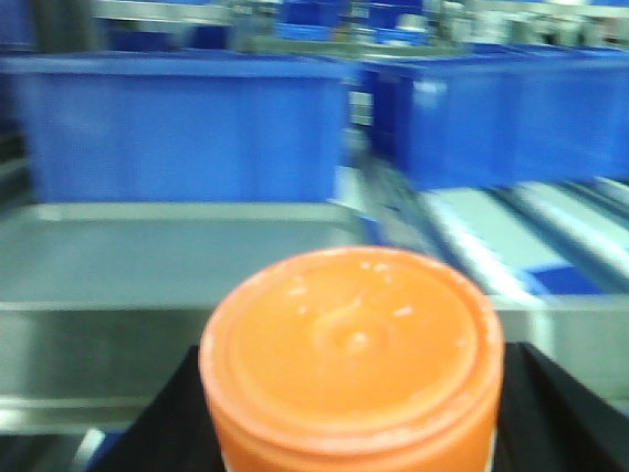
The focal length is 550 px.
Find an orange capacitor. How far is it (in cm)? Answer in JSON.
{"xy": [353, 373], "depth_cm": 7.9}
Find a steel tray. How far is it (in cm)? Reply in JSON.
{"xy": [166, 261], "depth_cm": 48.8}
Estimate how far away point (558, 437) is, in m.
0.096
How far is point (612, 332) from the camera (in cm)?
39.2
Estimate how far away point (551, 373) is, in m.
0.103
